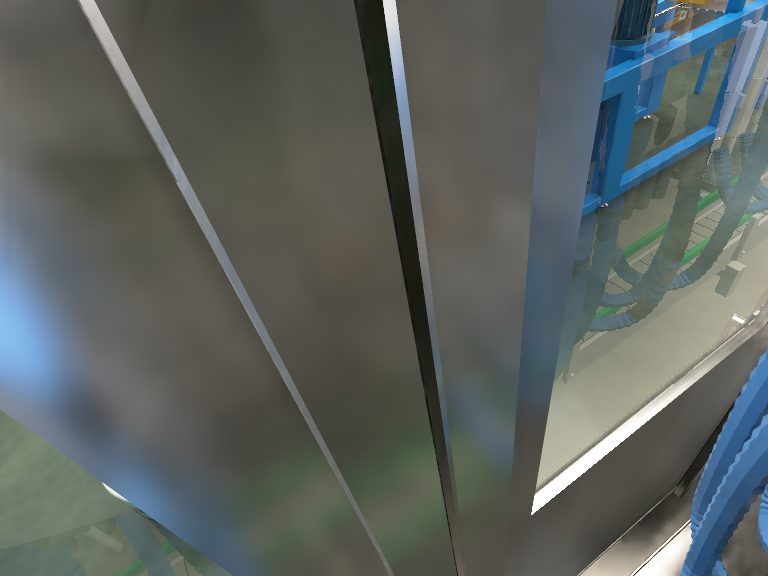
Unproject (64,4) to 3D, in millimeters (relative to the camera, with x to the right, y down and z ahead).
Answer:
(-77, -69, 110)

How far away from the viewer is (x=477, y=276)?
0.169 meters

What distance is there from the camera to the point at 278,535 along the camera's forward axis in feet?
0.975

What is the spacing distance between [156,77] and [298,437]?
0.682 feet

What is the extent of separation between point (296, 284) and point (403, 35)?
0.068 metres

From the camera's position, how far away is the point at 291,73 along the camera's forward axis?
9.5cm

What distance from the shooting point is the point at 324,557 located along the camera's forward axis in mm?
352

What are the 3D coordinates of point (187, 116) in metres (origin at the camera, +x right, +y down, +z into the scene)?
(-0.039, -0.034, 0.089)

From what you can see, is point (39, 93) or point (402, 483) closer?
point (39, 93)

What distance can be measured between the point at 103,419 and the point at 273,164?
0.455 ft

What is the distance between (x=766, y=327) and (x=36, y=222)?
1030mm

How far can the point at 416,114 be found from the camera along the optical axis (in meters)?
0.117

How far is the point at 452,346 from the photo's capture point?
0.186 metres

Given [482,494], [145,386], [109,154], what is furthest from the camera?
[482,494]

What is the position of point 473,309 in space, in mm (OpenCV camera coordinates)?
(36, 9, 180)

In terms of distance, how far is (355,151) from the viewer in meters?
0.113

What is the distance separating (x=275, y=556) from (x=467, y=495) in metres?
0.139

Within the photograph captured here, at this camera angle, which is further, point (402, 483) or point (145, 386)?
point (402, 483)

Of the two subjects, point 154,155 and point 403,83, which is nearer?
point 403,83

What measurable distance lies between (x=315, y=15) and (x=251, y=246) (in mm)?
53

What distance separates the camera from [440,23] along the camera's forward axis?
10.7 centimetres

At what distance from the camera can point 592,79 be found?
0.222m

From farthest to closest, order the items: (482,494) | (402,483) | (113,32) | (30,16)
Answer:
(482,494) > (402,483) > (30,16) > (113,32)
